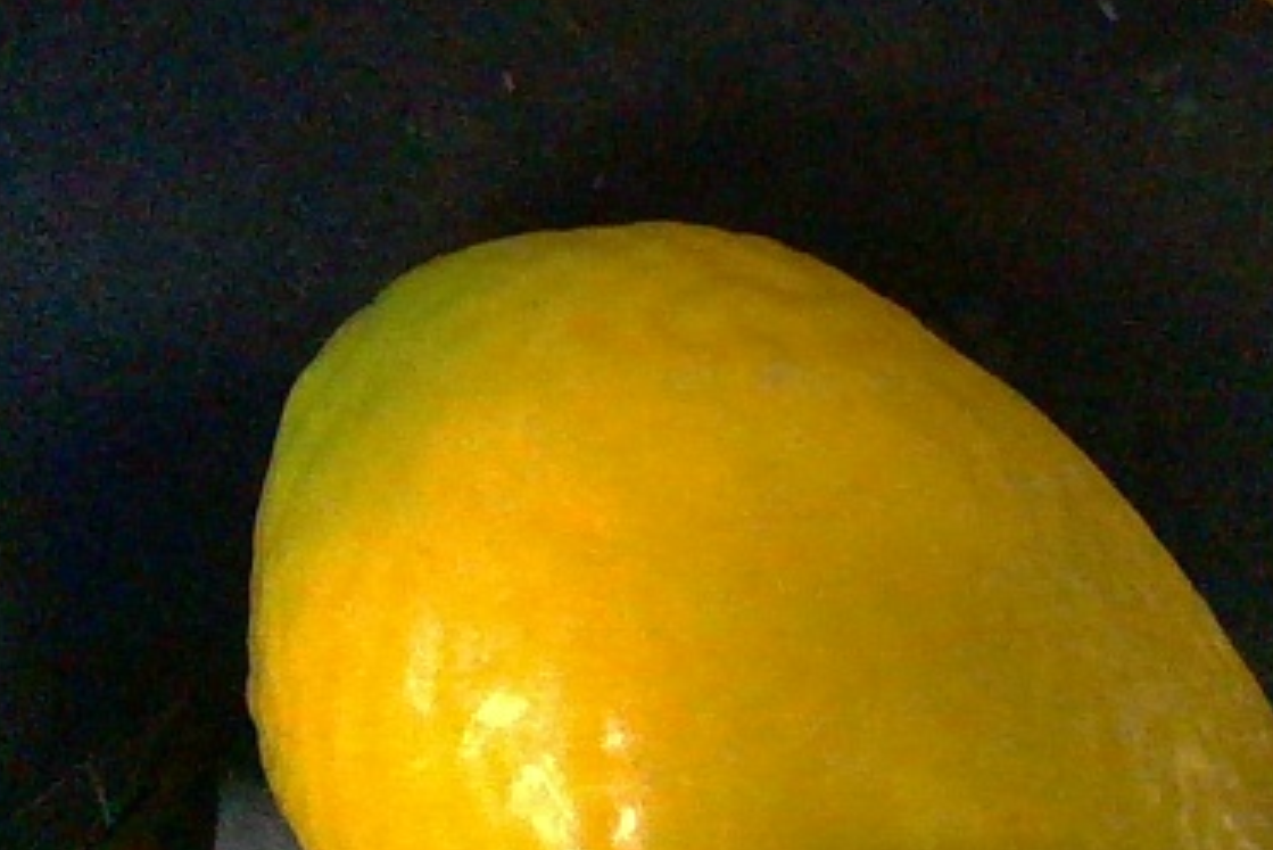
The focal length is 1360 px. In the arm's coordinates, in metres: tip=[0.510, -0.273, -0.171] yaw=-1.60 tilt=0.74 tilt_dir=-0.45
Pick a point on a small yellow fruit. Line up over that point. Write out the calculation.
Small yellow fruit: at (773, 762)
Where the gripper would land: (768, 751)
Gap right in the image ≈ -0.014 m
Gap up in the image ≈ 0.002 m
Image right, in the arm's axes = (cos(yaw), sin(yaw)) = (cos(-1.60), sin(-1.60)) = (-0.029, -1.000)
Image up, in the arm's axes = (-sin(yaw), cos(yaw)) = (1.000, -0.029)
Move = gap right · image right + gap up · image up = -0.014 · (-0.029, -1.000) + 0.002 · (1.000, -0.029) = (0.002, 0.014) m
Goal = tip + move = (0.510, -0.273) + (0.002, 0.014) = (0.512, -0.259) m
Distance to move = √(0.002² + 0.014²) = 0.014 m
Lined up already (within 0.02 m)? 0.014 < 0.02, so yes
